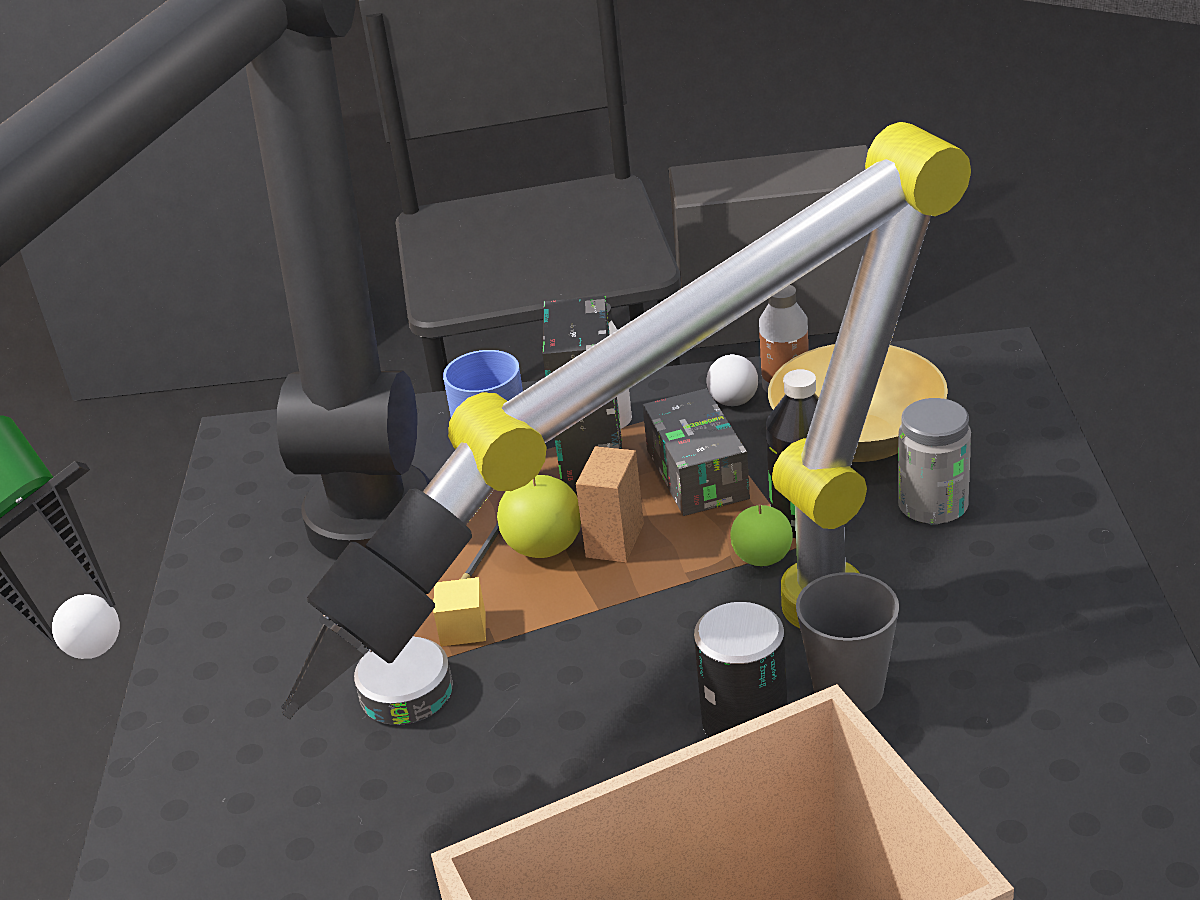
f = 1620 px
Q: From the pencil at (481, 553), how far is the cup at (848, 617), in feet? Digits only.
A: 1.3
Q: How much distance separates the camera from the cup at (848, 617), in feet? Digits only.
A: 4.6
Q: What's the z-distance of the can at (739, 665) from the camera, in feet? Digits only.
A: 4.3
